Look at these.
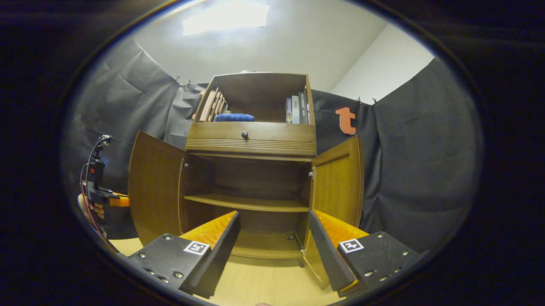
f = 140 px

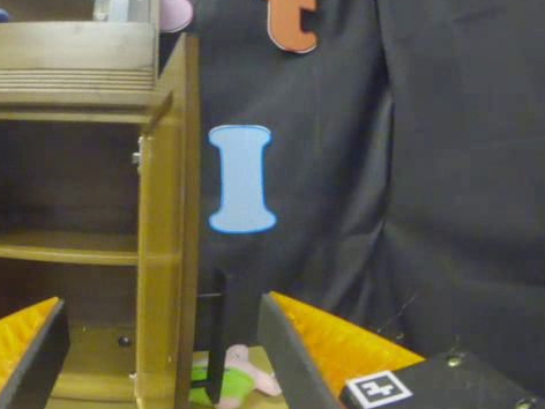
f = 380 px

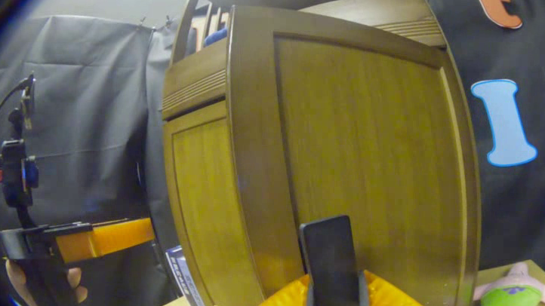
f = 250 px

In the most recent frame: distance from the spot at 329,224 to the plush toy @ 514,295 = 52cm
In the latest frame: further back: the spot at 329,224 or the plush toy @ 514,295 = the plush toy @ 514,295
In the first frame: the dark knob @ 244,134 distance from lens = 52cm
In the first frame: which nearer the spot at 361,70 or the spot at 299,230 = the spot at 299,230
